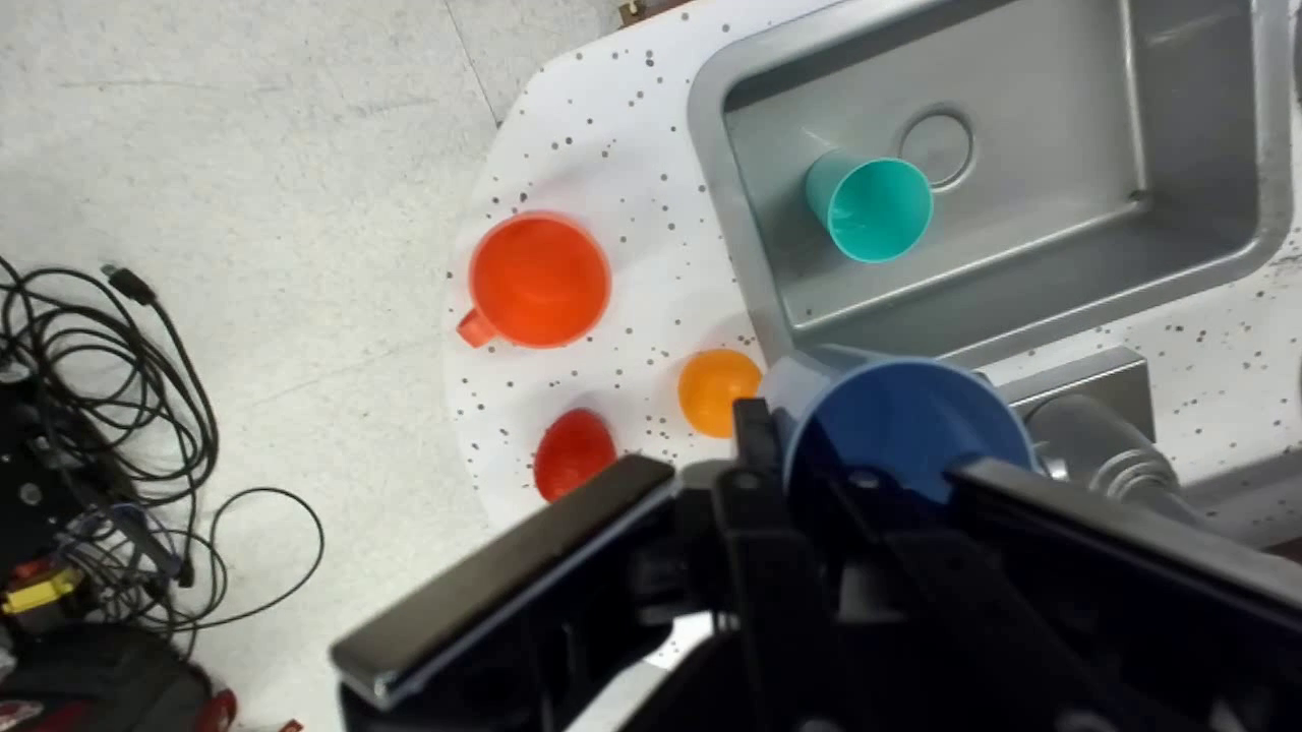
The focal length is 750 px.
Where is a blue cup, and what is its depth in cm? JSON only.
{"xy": [916, 408], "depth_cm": 18.0}
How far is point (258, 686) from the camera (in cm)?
114.1
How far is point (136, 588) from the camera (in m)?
1.083
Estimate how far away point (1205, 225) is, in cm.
36.6
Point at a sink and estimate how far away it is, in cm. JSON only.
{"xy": [1049, 112], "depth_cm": 39.4}
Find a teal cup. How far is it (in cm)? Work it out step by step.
Pixel: (880, 208)
Edge pixels: (859, 261), (874, 158)
Span in the image = √((874 - 859)² + (261 - 158)²) = 104 px
Actual span ≈ 5.1 cm
Distance from the camera = focal length × actual span / span in the image = 750 × 5.1 / 104 = 36.8 cm
